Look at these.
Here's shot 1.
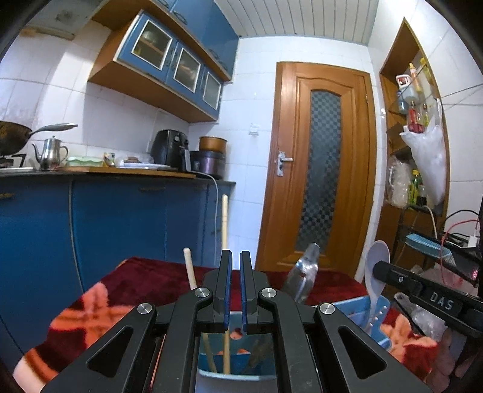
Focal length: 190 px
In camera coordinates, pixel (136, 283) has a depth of 282 mm.
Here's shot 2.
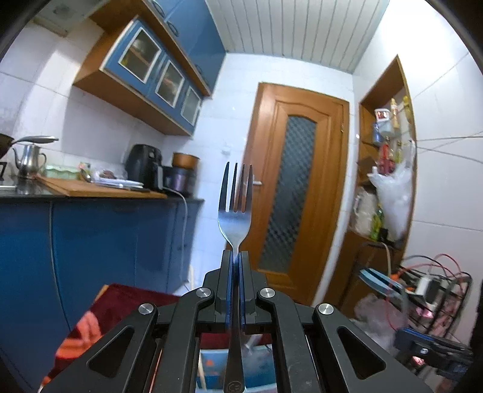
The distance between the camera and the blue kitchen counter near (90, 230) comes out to 510 mm.
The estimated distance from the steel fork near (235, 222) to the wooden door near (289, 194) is 1342 mm.
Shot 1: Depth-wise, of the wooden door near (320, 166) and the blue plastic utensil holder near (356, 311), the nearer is the blue plastic utensil holder.
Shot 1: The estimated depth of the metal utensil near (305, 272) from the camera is 128 mm.
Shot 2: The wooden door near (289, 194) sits 1403 mm from the camera.
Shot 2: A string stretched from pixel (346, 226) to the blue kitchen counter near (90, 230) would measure 1595 mm.
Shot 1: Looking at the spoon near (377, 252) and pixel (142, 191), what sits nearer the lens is the spoon near (377, 252).
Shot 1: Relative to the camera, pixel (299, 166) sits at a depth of 1280 mm.
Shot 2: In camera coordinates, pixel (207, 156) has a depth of 1549 mm.
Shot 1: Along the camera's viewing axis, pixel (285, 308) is 68 mm out.
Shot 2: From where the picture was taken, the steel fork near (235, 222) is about 129 mm away.
